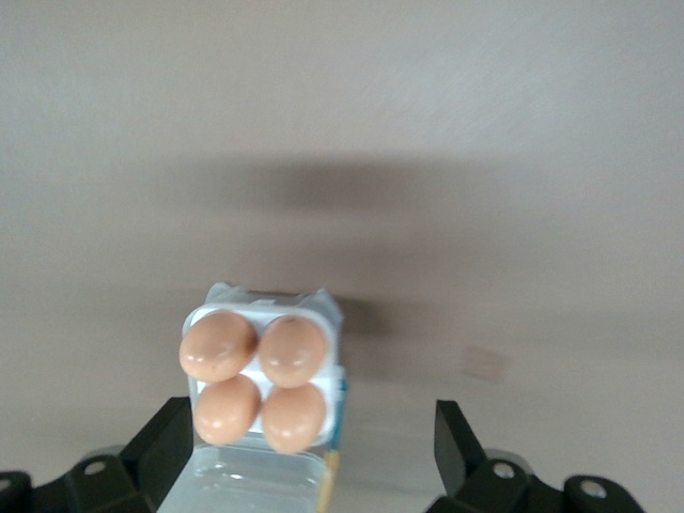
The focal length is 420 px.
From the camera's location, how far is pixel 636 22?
214 millimetres

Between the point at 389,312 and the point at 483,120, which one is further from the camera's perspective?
the point at 389,312

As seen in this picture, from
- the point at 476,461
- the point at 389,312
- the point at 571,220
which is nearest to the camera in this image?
the point at 476,461

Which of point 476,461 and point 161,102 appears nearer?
point 476,461

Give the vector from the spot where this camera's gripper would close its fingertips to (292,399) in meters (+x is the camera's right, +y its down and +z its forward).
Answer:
(-0.022, 0.028, 0.094)

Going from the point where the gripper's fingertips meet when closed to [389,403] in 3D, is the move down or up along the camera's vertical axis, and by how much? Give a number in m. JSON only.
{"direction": "down", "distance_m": 0.046}

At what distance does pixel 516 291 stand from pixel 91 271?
304 millimetres

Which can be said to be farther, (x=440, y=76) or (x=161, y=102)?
(x=161, y=102)

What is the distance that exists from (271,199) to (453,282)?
13.0 cm

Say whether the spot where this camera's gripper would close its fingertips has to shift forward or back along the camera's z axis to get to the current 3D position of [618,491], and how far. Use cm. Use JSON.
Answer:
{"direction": "back", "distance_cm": 6.9}

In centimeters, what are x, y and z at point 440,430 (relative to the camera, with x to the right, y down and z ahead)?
(3.2, 5.8, 13.8)

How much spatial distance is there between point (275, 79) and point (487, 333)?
21.1 cm

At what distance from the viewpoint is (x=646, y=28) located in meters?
0.214

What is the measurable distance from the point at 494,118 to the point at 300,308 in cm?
16.0

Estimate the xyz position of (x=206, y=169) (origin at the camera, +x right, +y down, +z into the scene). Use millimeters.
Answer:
(-91, -59, 272)

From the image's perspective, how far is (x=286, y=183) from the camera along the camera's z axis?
26.7 centimetres

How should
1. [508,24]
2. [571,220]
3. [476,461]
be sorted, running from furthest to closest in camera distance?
[571,220], [508,24], [476,461]

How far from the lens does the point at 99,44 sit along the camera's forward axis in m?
0.261

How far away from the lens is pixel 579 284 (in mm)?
256

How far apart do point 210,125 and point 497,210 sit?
0.188 m

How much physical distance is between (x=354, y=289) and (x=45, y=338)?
0.260m

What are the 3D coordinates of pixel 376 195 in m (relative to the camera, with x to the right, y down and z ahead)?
(0.020, -0.040, 0.260)

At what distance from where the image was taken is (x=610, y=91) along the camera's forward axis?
0.224 meters

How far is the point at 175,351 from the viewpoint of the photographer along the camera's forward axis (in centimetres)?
31.7

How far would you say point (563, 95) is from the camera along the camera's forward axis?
0.749 ft

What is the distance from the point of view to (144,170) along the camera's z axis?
0.279 meters

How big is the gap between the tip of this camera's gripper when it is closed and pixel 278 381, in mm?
90
